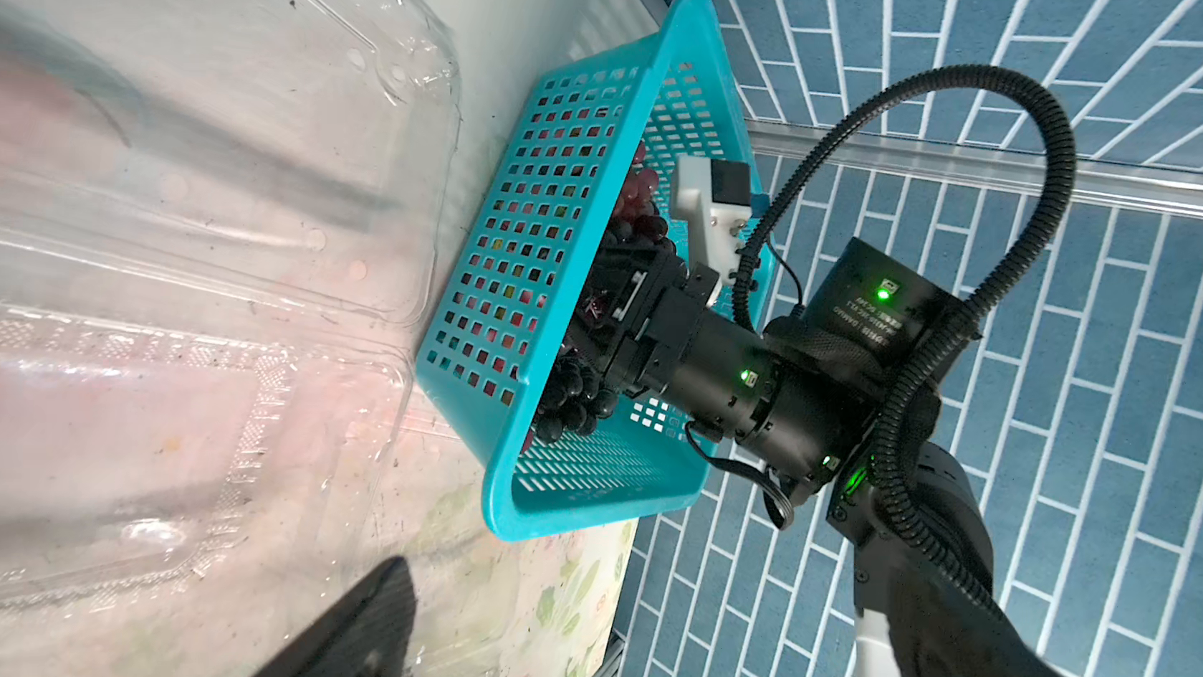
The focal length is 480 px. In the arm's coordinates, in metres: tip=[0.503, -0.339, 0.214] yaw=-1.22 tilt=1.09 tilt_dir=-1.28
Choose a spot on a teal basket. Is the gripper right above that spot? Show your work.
Teal basket: pixel (653, 90)
Going straight down, the gripper lands at: (173, 305)
Offset right in the picture ≈ 0.161 m
Offset up in the picture ≈ 0.054 m
Picture right, in the arm's axes = (cos(yaw), sin(yaw)) = (cos(-1.22), sin(-1.22)) = (0.344, -0.939)
Picture up, in the arm's axes = (-sin(yaw), cos(yaw)) = (0.939, 0.344)
Move = offset right * picture right + offset up * picture up = 0.161 * (0.344, -0.939) + 0.054 * (0.939, 0.344) = (0.106, -0.133) m
Goal = tip + move = (0.503, -0.339) + (0.106, -0.133) = (0.609, -0.472) m
Length of the move = sqrt(0.106^2 + (-0.133)^2) = 0.170 m
Lined up (within 0.02 m)? 0.170 >= 0.02, so no
